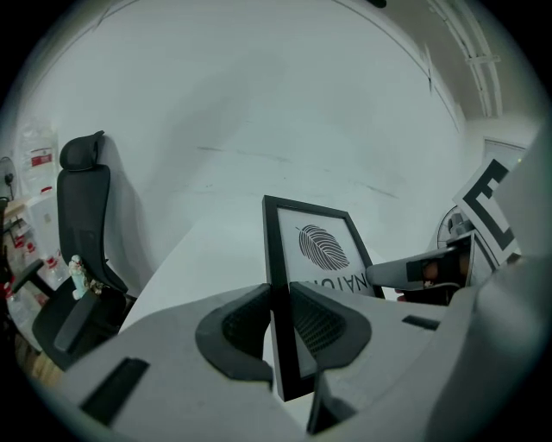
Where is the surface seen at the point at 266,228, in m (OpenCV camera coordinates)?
(-0.011, 0.009, 0.140)

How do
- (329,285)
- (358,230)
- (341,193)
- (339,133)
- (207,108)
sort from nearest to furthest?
1. (329,285)
2. (207,108)
3. (339,133)
4. (341,193)
5. (358,230)

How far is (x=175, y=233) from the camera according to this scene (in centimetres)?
48.7

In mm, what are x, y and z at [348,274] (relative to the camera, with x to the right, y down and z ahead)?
(90, 69, 144)

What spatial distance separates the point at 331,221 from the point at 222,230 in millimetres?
452

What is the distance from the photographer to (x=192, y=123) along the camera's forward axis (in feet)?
1.140

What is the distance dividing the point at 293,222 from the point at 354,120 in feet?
1.933

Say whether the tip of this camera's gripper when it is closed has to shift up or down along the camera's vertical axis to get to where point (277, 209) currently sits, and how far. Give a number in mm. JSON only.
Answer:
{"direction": "up", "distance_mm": 66}

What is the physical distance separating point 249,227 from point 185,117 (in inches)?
19.24

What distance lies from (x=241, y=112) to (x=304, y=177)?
331mm

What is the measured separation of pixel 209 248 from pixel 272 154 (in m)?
0.390

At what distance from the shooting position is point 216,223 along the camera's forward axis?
1.650ft

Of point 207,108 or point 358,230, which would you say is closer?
point 207,108

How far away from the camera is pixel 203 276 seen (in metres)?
0.290

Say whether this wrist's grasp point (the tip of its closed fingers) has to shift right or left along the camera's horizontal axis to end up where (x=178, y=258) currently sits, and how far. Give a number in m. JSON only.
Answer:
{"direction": "left", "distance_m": 0.293}

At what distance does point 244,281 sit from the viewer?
0.309 metres

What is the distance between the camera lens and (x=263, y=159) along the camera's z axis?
442 mm

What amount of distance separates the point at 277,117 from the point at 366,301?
1.732ft

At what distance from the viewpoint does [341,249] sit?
0.158 metres

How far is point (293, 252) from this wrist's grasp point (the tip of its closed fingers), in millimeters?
36

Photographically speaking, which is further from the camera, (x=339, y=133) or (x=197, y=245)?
(x=339, y=133)

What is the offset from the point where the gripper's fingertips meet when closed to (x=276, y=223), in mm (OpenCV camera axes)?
(-8, -50, 36)

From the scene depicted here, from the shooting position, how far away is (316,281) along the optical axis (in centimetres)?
13.0

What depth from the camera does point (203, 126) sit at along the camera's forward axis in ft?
1.183

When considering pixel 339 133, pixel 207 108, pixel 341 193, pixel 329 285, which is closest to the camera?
pixel 329 285

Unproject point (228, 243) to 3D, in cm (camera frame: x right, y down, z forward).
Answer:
(-17.5, 8.4, 45.1)
